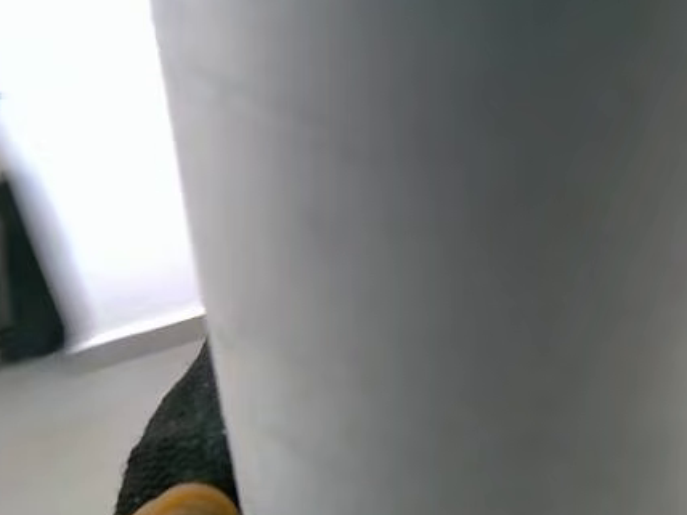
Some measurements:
Operator: Quick one: depth of the leg seen at [490, 220]? (in m) Just the number.
Robot: 0.041
Operator: Quick one: depth of the spot at pixel [564, 138]? (in m) Just the number.
Robot: 0.038
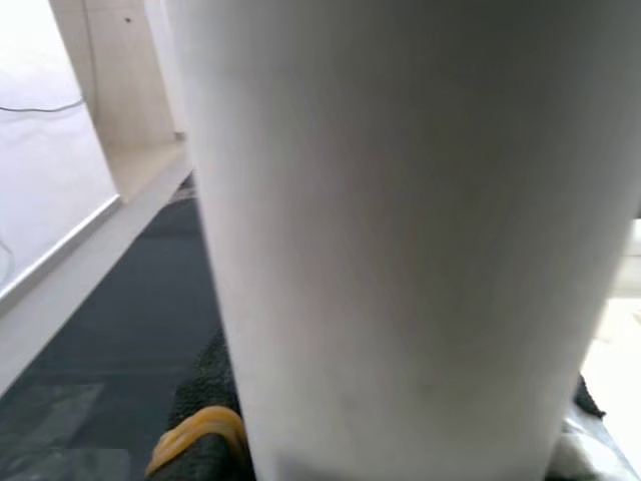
Operator: Quick one: depth of the leg seen at [401, 230]? (in m) Just the number.
Robot: 0.039
Operator: Quick one: depth of the spot at pixel [425, 117]? (in m) Just the number.
Robot: 0.034
